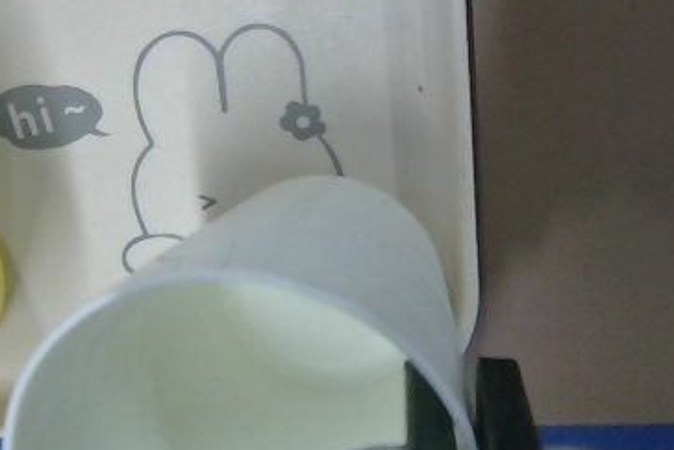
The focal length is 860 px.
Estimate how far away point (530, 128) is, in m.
0.209
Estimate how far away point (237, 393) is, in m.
0.211
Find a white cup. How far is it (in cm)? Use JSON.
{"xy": [247, 360], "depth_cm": 21.7}
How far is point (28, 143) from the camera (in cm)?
21.2
